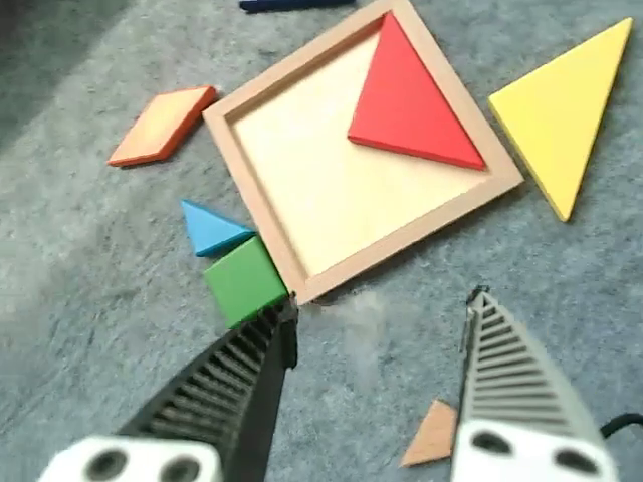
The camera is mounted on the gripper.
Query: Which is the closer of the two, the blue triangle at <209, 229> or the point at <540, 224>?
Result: point at <540, 224>
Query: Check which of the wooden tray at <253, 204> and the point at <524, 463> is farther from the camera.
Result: wooden tray at <253, 204>
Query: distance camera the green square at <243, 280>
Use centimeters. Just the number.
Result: 23.1
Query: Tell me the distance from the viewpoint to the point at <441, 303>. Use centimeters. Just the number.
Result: 21.6
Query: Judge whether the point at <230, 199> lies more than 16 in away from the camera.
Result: no
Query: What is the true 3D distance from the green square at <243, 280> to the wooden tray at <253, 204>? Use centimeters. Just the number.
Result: 4.0
